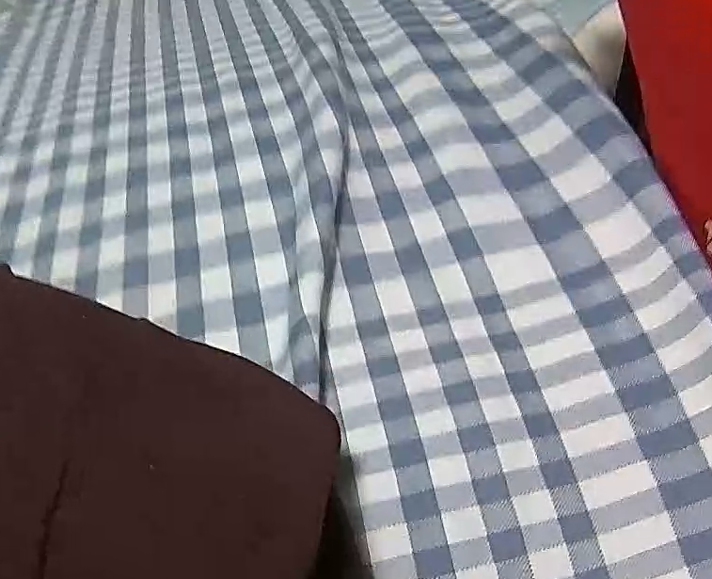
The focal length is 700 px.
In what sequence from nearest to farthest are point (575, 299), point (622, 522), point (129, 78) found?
point (622, 522) → point (575, 299) → point (129, 78)

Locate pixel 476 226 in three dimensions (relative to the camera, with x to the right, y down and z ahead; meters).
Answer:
(0.067, -0.037, 0.391)

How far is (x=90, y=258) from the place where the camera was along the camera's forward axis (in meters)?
0.40

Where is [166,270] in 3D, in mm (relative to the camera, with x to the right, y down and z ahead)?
(-104, -12, 385)

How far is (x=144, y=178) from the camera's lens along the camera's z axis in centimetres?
45.9

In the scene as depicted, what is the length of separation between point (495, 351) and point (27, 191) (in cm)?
34.0

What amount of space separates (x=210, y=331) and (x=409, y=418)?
111mm

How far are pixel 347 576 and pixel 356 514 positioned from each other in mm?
27

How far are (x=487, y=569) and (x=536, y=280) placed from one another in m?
0.16

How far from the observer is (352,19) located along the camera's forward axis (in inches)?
24.83

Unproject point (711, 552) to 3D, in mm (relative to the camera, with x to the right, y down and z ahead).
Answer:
(147, 95, 244)

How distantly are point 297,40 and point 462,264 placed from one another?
0.31m

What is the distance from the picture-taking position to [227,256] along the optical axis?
39.1 centimetres

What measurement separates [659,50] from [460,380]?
8.23 inches

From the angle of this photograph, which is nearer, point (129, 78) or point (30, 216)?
point (30, 216)

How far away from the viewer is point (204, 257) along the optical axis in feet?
1.28

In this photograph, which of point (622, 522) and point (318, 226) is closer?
point (622, 522)

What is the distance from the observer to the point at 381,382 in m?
0.32

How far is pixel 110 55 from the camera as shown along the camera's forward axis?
63.2 centimetres

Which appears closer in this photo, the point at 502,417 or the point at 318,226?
the point at 502,417

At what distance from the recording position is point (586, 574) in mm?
244

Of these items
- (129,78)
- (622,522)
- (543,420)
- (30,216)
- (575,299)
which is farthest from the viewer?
(129,78)

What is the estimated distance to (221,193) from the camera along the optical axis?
43.7 cm
